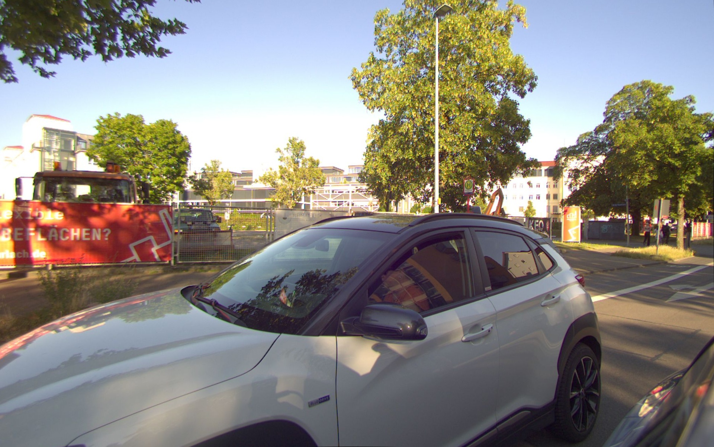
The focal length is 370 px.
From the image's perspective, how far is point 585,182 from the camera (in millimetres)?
38787

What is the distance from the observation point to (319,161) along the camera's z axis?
32.5 metres

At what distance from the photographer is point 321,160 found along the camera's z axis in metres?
32.6

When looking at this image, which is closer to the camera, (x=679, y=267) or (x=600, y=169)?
(x=679, y=267)

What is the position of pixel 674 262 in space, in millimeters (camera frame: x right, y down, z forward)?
(14511, 1853, 16648)

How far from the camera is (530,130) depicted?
1517 centimetres

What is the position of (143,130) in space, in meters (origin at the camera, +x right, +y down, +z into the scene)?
(-15.12, -6.20, 26.72)

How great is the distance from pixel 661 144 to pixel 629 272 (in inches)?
455

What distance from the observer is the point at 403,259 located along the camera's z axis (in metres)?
3.74

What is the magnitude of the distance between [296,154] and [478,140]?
19533 mm

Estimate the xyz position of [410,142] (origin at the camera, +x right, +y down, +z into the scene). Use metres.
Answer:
(3.03, -3.80, 19.15)

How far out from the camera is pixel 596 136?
40346mm

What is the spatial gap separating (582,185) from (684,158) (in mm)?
20033

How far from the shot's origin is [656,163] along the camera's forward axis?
74.0 ft

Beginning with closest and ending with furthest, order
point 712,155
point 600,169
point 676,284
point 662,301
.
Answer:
point 662,301, point 676,284, point 712,155, point 600,169

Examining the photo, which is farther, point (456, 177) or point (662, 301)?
point (456, 177)

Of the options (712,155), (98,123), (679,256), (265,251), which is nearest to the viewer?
(265,251)

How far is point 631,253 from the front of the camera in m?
18.7

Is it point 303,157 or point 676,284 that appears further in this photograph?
point 303,157

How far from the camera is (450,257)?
11.8ft

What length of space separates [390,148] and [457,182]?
157 inches

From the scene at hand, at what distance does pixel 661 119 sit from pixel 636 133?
326 centimetres

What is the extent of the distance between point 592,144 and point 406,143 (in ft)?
105
